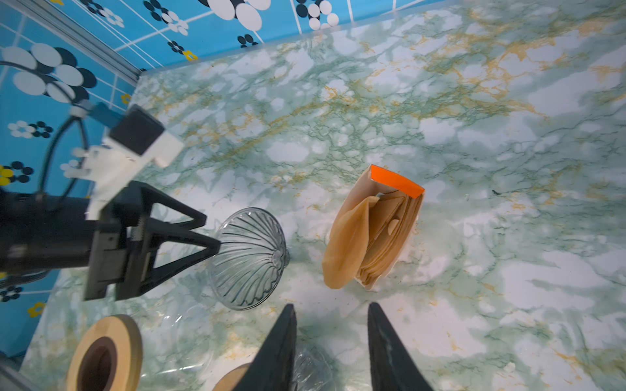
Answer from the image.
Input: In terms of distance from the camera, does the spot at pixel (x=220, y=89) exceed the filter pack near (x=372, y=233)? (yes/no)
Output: yes
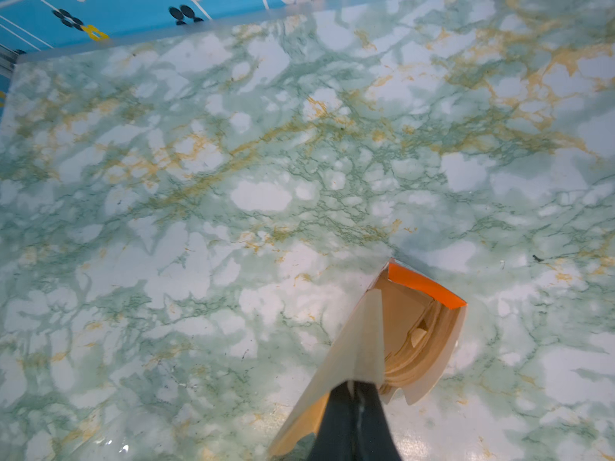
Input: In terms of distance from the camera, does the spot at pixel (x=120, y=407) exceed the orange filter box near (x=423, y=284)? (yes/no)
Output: yes
